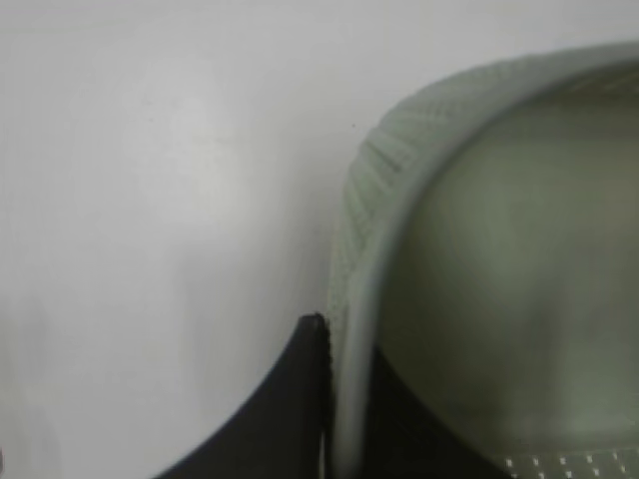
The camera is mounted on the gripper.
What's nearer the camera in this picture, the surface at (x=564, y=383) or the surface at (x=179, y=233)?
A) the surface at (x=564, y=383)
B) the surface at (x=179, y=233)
A
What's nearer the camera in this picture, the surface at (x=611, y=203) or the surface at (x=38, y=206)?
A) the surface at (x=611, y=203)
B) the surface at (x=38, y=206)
A
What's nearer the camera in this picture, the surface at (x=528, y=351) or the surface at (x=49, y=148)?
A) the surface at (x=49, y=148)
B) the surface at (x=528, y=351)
B
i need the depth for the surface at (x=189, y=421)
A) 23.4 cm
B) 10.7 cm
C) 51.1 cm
A
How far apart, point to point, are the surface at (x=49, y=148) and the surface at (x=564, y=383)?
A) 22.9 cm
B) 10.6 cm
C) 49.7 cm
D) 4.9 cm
A
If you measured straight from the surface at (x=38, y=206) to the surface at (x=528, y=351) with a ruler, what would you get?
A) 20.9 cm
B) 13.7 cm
A
